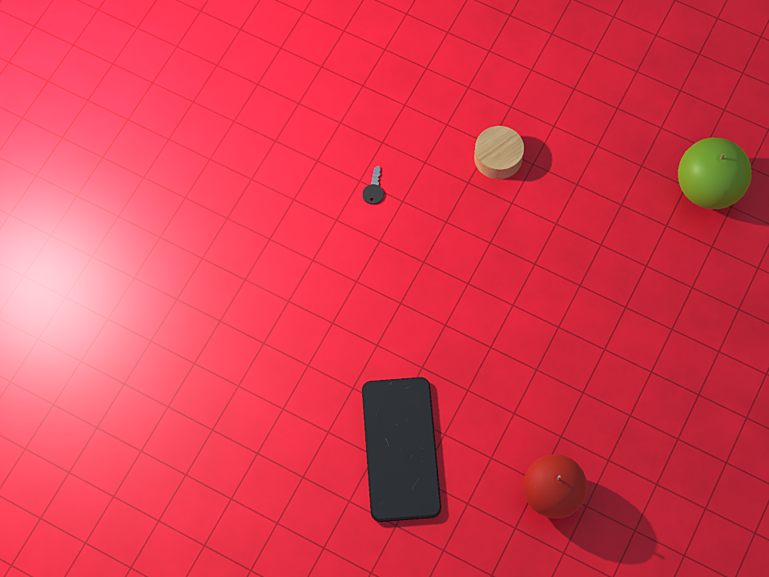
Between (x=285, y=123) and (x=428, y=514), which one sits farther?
(x=285, y=123)

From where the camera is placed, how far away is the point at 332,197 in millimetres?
1561

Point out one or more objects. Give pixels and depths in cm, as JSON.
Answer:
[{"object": "phone", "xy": [400, 449], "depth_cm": 144.7}]

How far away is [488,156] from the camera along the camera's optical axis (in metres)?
1.551

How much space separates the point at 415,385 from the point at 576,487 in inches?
7.88

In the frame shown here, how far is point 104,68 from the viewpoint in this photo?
162.4cm

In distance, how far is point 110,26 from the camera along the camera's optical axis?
5.395 feet

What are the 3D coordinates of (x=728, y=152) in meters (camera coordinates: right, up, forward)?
(0.361, 0.143, 1.498)

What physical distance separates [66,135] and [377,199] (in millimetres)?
358

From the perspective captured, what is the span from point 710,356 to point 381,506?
1.241 ft

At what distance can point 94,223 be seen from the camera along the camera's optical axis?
1553mm

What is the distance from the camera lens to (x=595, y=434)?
1460mm

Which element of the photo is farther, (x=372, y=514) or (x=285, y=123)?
(x=285, y=123)

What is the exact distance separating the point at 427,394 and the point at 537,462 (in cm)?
13.9

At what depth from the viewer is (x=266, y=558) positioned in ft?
4.647

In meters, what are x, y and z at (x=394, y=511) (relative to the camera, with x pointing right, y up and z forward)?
(0.010, -0.223, 1.424)

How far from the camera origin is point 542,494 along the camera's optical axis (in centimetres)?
138.4

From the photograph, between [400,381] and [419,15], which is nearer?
[400,381]
